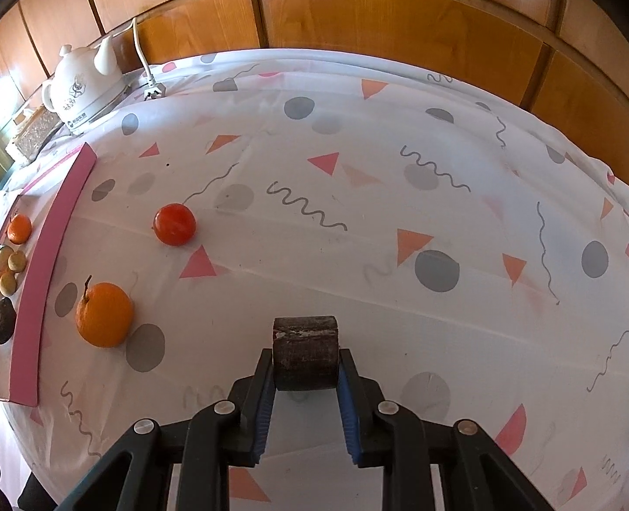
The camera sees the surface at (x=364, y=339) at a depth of 13.8 cm.
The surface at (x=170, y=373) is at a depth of 12.6 cm.
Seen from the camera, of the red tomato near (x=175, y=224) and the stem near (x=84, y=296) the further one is the red tomato.
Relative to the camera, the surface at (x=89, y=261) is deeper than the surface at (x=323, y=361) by 6.1 cm.
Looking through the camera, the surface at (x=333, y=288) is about 15.3 cm away.
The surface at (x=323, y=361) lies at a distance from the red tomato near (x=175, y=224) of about 12.7 cm.
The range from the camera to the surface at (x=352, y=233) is 17.3 cm.
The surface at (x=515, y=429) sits 10.2 cm from the camera.
